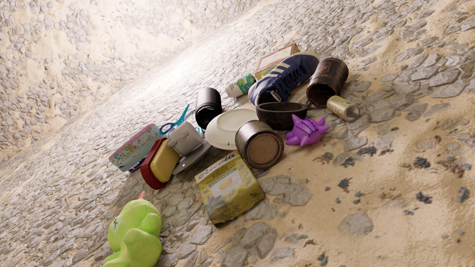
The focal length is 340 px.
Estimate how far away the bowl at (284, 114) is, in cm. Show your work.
Endpoints: (256, 113), (306, 113)
Real size ≈ 12.0 cm
Apparent size = 306 − 256 = 50 px
Depth = focal length × real size / apparent size = 340 × 12.0 / 50 = 81.6 cm
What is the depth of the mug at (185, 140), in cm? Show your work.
Endpoints: (169, 146), (194, 127)
Real size ≈ 9.1 cm
Apparent size = √((194 − 169)² + (146 − 127)²) = 31 px
Depth = focal length × real size / apparent size = 340 × 9.1 / 31 = 99.8 cm
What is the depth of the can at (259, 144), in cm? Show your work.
Endpoints: (240, 126), (277, 163)
Real size ≈ 11.2 cm
Apparent size = √((277 − 240)² + (163 − 126)²) = 52 px
Depth = focal length × real size / apparent size = 340 × 11.2 / 52 = 73.2 cm
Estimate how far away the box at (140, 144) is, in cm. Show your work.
Endpoints: (114, 165), (159, 128)
Real size ≈ 18.6 cm
Apparent size = √((159 − 114)² + (165 − 128)²) = 58 px
Depth = focal length × real size / apparent size = 340 × 18.6 / 58 = 109.0 cm
